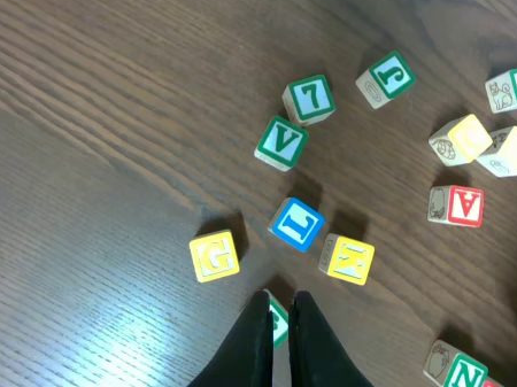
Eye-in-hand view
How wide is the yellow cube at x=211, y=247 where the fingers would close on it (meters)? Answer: 0.029 m, roughly.
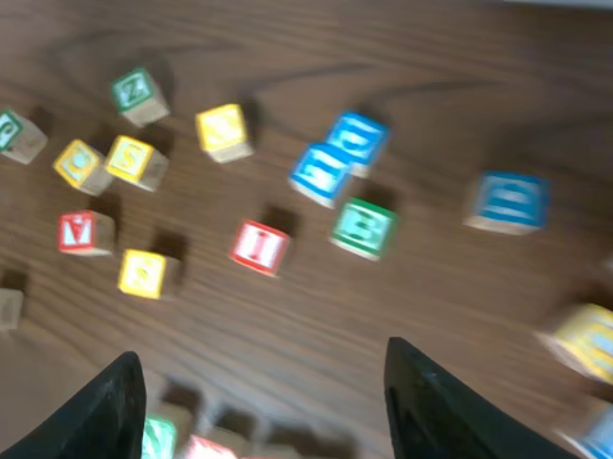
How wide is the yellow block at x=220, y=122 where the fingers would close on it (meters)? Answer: 0.035 m, roughly.
